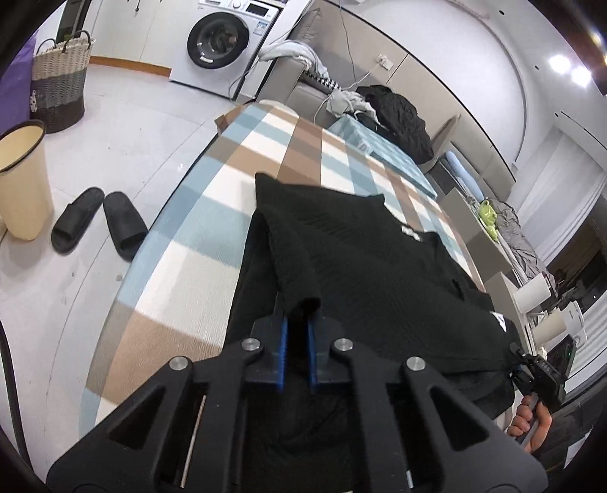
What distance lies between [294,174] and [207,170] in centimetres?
13.7

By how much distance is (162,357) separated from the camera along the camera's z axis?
123 millimetres

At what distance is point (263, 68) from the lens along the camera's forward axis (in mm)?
1580

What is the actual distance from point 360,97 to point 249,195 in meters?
1.920

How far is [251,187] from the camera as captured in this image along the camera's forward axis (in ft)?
0.917

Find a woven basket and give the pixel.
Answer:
(60, 83)

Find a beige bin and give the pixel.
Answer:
[22, 179]

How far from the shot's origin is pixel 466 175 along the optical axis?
262.7 cm

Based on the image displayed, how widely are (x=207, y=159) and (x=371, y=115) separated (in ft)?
6.006

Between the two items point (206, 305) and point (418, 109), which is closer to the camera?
point (206, 305)

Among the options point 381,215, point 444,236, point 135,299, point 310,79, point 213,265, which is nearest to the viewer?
point 135,299

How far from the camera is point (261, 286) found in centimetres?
16.6

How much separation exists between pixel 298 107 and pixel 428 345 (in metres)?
1.914

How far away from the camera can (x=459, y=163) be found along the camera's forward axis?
9.018ft

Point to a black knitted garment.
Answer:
(360,257)

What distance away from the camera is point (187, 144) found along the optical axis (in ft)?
3.846

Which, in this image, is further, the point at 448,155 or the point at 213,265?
the point at 448,155

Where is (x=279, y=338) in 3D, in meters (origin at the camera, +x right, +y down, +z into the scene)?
(-0.007, 0.039, 0.086)

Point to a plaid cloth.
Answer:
(189, 266)

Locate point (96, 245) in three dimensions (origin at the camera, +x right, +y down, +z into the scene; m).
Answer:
(-0.679, 0.023, 0.578)

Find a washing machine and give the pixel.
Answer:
(223, 41)

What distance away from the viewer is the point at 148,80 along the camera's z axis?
1491 millimetres
